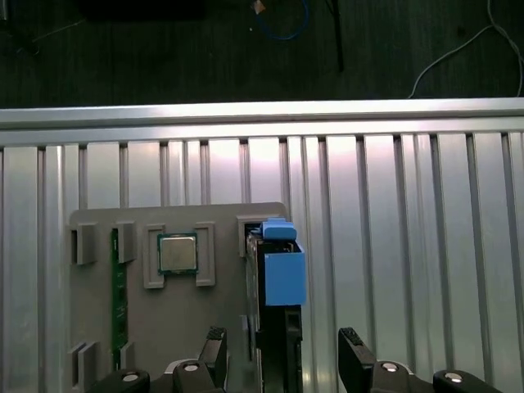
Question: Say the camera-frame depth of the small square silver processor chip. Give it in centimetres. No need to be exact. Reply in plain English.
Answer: Maybe 29 cm.

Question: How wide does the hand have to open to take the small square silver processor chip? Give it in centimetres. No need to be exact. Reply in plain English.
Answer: The small square silver processor chip: about 3 cm.

